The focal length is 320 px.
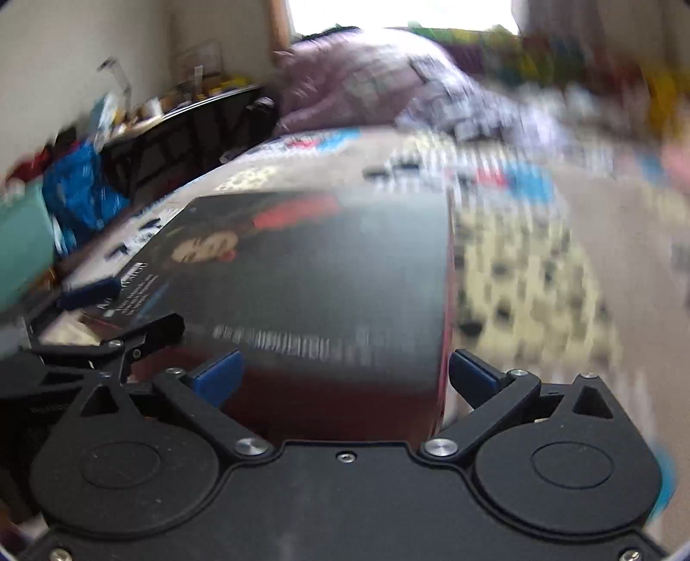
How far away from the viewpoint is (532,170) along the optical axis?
1.969 feet

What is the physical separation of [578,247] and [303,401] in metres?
0.422

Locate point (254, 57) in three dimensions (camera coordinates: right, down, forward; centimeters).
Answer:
(-53.4, -128.1, 148.0)

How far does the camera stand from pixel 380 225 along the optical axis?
8.72 inches

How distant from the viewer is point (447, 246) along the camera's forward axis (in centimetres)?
19.6

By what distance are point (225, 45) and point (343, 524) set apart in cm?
215.6

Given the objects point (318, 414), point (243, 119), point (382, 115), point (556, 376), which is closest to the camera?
point (318, 414)

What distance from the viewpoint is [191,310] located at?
0.187 metres

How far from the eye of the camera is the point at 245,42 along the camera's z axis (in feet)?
4.695

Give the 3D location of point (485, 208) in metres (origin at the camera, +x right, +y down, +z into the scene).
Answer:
(0.223, -0.113, 0.473)

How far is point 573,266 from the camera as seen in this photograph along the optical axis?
0.337 meters

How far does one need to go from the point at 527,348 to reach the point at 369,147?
27.38 inches

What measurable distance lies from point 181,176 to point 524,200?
1.975m

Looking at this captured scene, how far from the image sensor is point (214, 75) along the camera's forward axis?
156.5 centimetres

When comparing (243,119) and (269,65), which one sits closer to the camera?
(269,65)

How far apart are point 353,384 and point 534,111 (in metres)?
1.301

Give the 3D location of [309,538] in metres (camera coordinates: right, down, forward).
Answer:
(-0.005, 0.038, 0.035)

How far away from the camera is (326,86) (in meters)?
1.035

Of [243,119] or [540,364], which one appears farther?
[243,119]

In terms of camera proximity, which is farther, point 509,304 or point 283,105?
point 283,105

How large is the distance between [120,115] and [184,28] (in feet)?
2.697

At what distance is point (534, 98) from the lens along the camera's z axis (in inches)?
40.34

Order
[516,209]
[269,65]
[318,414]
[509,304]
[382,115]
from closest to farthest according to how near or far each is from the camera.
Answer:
[318,414] < [509,304] < [516,209] < [382,115] < [269,65]
